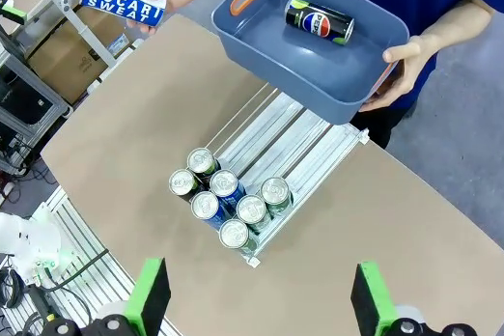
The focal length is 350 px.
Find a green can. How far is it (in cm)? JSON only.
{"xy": [276, 192], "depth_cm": 60.6}
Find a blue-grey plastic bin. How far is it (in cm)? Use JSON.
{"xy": [329, 76], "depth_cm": 56.2}
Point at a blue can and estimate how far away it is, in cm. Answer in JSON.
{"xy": [208, 209], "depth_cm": 61.3}
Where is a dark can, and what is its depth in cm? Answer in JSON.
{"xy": [319, 20], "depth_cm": 54.0}
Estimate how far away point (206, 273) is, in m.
0.72
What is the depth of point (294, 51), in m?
0.58
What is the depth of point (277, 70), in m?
0.50
